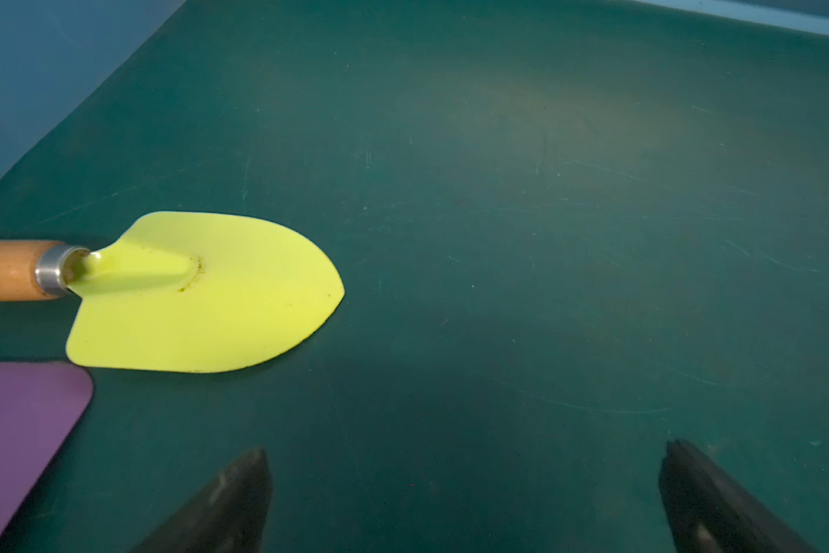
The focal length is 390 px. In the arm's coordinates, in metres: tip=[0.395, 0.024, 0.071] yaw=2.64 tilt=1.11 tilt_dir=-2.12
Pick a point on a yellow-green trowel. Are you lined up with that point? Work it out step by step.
Yellow-green trowel: at (198, 298)
Going straight down, the gripper lands at: (441, 499)
Error right in the image: about -0.107 m
Error up in the image: about 0.069 m
Image right, in the arm's axes = (cos(yaw), sin(yaw)) = (cos(2.64), sin(2.64)) = (-0.877, 0.481)
Image up, in the arm's axes = (-sin(yaw), cos(yaw)) = (-0.481, -0.877)
Move = error right * image right + error up * image up = -0.107 * (-0.877, 0.481) + 0.069 * (-0.481, -0.877) = (0.061, -0.112) m
Target = tip + move = (0.395, 0.024) + (0.061, -0.112) = (0.456, -0.088) m
Length of the move = sqrt(0.061^2 + (-0.112)^2) = 0.128 m
Lined up (within 0.02 m)? 0.128 >= 0.02, so no
